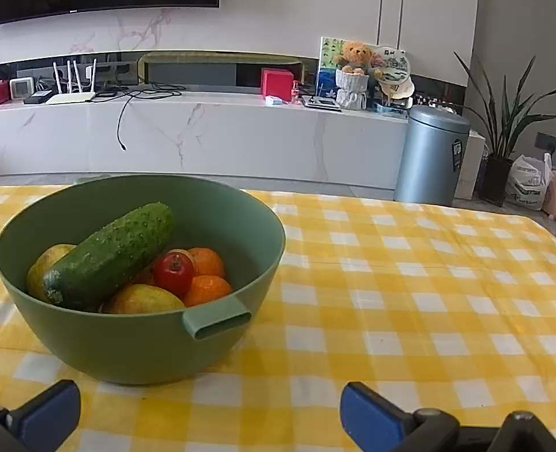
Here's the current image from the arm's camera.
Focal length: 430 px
Q: Give the depth of the cucumber at 108,256 relative to the camera. Use centimeters. Reply in plain English.
A: It's about 23.6 cm away.
Q: Which has the larger distance to the camera, the spot at pixel 93,147 or the green bowl at 125,350? Reply in plain English.
A: Probably the spot at pixel 93,147.
Q: Can you tell if the spot at pixel 548,258 is closer to the camera than the spot at pixel 468,281?
A: No.
Q: Let me know the depth of the spot at pixel 390,280. Use centimeters. Reply in plain English.
A: The spot at pixel 390,280 sits about 40.2 cm away.
Q: I need to know which is nearer the camera, the spot at pixel 467,436 or the spot at pixel 405,57. Reply in plain English.
A: The spot at pixel 467,436 is closer to the camera.
Q: Can you tell how far the spot at pixel 551,131 is from the camera? Use centimeters. Reply in plain English.
A: It's about 203.5 cm away.
